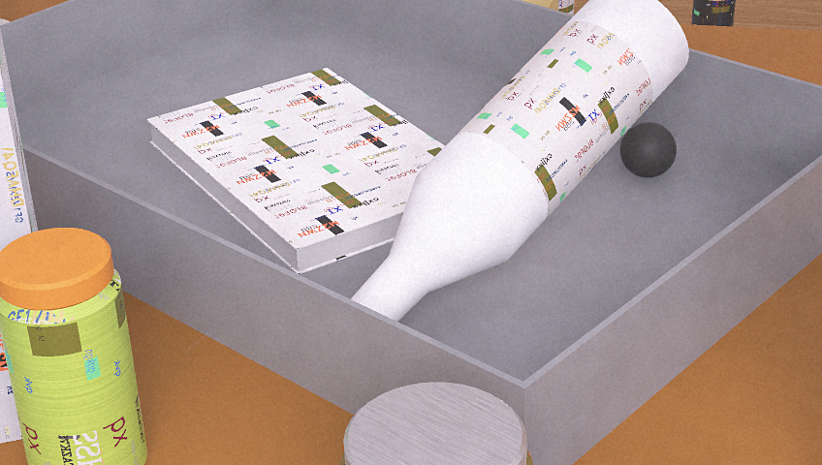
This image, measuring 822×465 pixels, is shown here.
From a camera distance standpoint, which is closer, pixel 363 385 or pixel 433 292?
pixel 363 385

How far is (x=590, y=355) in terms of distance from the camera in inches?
29.56

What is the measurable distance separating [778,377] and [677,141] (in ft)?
0.955

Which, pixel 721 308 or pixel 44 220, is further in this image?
pixel 44 220

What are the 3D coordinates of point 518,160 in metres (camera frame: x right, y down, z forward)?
(0.064, -0.043, 0.865)

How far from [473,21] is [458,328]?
37.8 centimetres

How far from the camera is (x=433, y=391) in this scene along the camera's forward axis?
2.157 ft

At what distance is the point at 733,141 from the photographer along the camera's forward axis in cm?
105.7

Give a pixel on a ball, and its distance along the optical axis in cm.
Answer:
(648, 149), 101.3 cm

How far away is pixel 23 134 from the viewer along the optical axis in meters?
1.128

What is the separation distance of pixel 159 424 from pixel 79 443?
0.273 ft

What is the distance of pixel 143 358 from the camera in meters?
0.870

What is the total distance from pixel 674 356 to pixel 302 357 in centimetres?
21.1

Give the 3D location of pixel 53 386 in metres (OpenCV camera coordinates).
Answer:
(-0.176, 0.076, 0.717)

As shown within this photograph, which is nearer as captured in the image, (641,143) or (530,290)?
(530,290)

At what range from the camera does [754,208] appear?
33.60 inches

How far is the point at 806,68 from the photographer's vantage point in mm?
1197

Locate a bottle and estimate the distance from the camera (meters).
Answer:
(528, 148), 0.869 meters

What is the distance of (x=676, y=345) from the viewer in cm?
82.6
